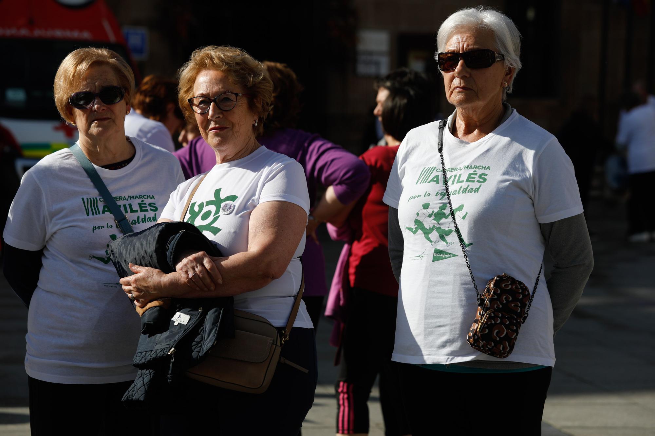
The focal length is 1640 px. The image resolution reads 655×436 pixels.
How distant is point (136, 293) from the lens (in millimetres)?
5051

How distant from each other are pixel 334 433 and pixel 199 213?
3.84 m

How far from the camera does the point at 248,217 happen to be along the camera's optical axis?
511 cm

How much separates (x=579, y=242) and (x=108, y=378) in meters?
1.74

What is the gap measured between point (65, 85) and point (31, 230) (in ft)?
1.86

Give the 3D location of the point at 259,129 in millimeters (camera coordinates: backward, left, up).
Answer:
(-5734, 239, 309)

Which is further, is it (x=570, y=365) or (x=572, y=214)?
(x=570, y=365)

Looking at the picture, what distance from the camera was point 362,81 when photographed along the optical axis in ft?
109

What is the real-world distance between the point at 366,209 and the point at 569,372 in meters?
4.29

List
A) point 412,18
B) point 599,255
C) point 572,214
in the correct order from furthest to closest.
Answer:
point 412,18
point 599,255
point 572,214

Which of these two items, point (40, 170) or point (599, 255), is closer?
point (40, 170)

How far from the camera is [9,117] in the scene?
20.4 metres

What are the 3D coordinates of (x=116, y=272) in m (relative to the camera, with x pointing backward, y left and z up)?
(-5.75, 0.74, -0.19)

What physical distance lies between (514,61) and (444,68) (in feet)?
0.75

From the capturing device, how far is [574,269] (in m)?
5.22

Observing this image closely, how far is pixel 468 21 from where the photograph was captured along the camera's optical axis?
5.31 m

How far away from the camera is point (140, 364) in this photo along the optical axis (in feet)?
15.8

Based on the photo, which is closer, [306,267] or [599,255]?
[306,267]

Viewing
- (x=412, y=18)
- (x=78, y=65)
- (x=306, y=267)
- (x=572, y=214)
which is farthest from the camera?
(x=412, y=18)

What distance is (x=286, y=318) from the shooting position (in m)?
5.09

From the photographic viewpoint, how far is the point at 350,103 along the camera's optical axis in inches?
1315

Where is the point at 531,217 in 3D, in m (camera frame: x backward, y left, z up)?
(-5.09, -0.63, 0.00)

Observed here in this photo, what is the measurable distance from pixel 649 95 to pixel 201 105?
29158 millimetres
